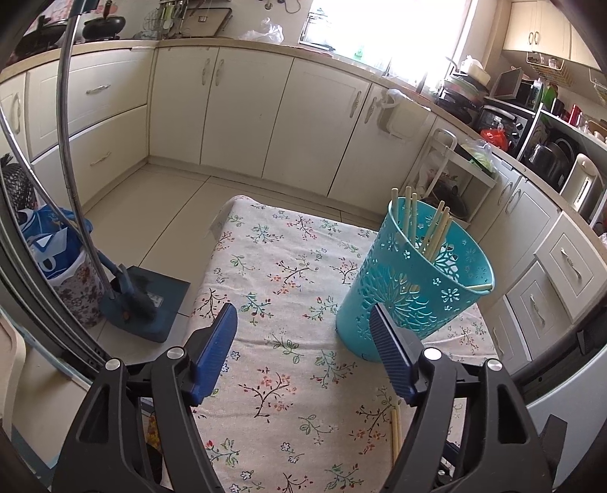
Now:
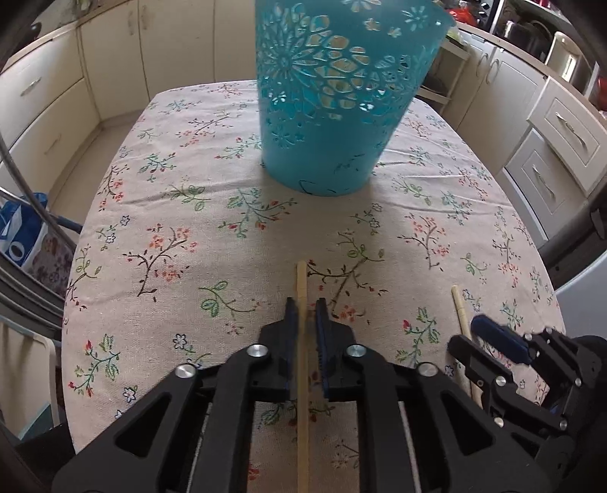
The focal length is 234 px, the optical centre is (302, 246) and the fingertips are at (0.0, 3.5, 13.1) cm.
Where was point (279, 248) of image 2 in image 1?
[345, 396]
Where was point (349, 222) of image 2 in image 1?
[384, 382]
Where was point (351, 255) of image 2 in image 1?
[383, 403]
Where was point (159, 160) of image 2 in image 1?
[258, 303]
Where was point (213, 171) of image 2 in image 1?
[303, 329]
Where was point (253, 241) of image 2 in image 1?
[331, 391]
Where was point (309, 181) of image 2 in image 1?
[368, 355]
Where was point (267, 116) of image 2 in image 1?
[358, 316]
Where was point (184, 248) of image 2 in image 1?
[288, 390]
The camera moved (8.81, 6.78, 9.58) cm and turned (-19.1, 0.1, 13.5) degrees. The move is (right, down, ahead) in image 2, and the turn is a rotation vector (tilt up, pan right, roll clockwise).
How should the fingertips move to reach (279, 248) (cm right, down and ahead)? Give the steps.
In image 1: (345, 396)
Lens distortion: too large to triangulate
Depth ~ 15.2 cm
Right of the camera = (x - centre x) * depth / focal length = (279 - 302) * 15.2 / 234 = -1.5 cm
Down from the camera = (y - centre y) * depth / focal length = (248 - 246) * 15.2 / 234 = 0.1 cm
From the fingertips = (right, down, depth) - fingertips = (-1.5, 0.1, 15.2) - (0.0, 3.5, 13.1) = (-1.5, -3.4, 2.1) cm
Between the fingers? no
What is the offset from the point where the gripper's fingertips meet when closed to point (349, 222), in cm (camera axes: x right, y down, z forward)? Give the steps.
In image 1: (384, 382)
Lens distortion: too large to triangulate
Depth ~ 17.2 cm
Right of the camera = (x - centre x) * depth / focal length = (349 - 302) * 17.2 / 234 = 3.5 cm
Down from the camera = (y - centre y) * depth / focal length = (222 - 246) * 17.2 / 234 = -1.8 cm
From the fingertips = (right, down, depth) - fingertips = (3.5, -1.8, 17.2) - (0.0, 3.5, 13.1) = (3.5, -5.3, 4.1) cm
Between the fingers? no
